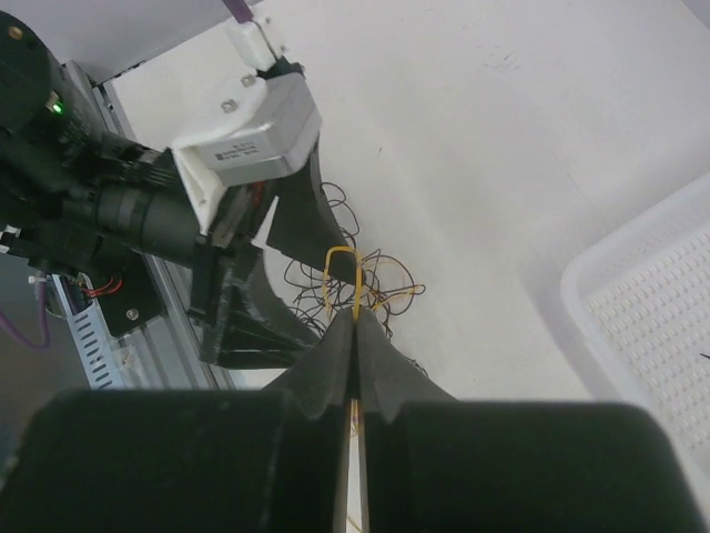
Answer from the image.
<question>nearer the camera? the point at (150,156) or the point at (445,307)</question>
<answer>point at (150,156)</answer>
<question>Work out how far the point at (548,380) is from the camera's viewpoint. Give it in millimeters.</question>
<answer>457</answer>
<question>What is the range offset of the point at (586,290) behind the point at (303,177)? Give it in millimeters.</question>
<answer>203</answer>
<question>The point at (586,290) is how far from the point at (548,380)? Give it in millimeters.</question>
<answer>105</answer>
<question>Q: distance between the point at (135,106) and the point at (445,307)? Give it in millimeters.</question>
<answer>497</answer>
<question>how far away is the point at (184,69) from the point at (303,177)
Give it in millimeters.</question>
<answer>455</answer>
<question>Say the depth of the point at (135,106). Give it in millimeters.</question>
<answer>593</answer>
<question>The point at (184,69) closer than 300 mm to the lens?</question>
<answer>nope</answer>
